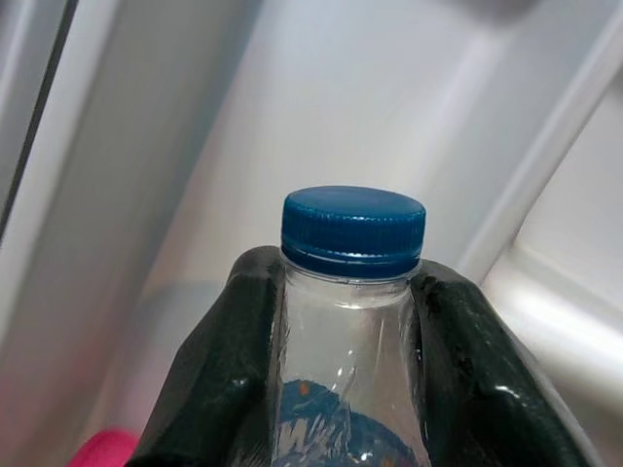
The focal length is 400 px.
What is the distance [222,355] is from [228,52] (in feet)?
0.38

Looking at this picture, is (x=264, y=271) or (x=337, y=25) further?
(x=337, y=25)

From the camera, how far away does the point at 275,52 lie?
0.473 ft

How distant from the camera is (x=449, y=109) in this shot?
15.1cm

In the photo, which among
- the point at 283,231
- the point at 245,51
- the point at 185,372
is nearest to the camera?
the point at 185,372

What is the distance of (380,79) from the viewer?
15.1 centimetres

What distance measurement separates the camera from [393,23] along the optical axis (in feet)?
0.47

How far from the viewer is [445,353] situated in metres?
0.07

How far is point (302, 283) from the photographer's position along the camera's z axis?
8.2cm

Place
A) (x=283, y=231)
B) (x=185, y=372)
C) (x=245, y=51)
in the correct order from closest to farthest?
(x=185, y=372), (x=283, y=231), (x=245, y=51)

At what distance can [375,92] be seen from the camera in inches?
6.03

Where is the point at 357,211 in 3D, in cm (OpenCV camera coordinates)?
(0.9, -0.3, 7.5)

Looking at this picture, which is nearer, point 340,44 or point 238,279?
point 238,279

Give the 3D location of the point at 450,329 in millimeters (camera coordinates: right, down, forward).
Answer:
(24, 17, 67)

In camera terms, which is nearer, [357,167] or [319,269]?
[319,269]

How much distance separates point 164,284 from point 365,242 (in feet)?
0.42

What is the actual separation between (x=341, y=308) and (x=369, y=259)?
0.047 ft

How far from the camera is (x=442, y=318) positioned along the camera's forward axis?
7.0 centimetres

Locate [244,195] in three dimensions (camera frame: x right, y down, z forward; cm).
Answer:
(-2.8, -1.4, 16.6)

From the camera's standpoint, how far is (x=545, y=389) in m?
0.06

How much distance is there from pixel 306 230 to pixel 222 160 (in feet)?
0.31

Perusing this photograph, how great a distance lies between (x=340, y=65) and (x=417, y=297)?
0.340 ft

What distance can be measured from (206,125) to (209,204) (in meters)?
0.03
